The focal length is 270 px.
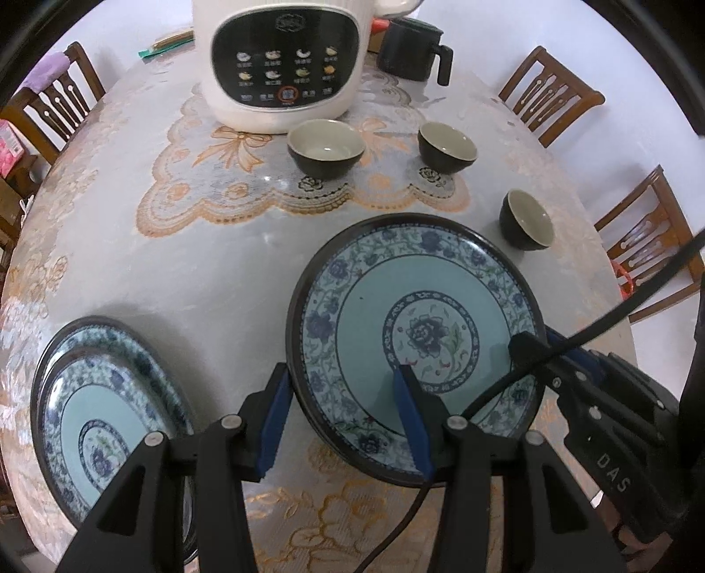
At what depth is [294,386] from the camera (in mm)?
110

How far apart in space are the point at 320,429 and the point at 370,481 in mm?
62

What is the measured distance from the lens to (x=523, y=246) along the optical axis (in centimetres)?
18.6

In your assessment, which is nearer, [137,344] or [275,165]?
[137,344]

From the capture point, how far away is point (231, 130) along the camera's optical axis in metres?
0.21

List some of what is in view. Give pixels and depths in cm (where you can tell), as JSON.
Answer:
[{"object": "cream cooker", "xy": [287, 57]}, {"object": "blue floral plate", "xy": [419, 309], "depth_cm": 13.9}, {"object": "lace-covered table", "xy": [176, 273]}, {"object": "black mug", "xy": [410, 49]}]

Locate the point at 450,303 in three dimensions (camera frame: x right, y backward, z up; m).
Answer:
(0.061, -0.142, -0.001)

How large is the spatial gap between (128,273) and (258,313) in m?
0.11

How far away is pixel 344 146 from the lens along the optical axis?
191 millimetres

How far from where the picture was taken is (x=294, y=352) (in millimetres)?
116

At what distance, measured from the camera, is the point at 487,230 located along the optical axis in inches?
8.08

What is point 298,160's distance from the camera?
17.2cm

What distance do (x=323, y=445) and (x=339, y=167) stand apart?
0.18 meters

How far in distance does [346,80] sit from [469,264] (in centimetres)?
18.1

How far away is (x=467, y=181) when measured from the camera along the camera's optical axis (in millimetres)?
225

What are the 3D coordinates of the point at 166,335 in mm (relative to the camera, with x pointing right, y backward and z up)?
(-110, -144, -22)

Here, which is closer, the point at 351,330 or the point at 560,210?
the point at 351,330

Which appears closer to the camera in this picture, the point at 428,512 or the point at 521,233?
the point at 428,512
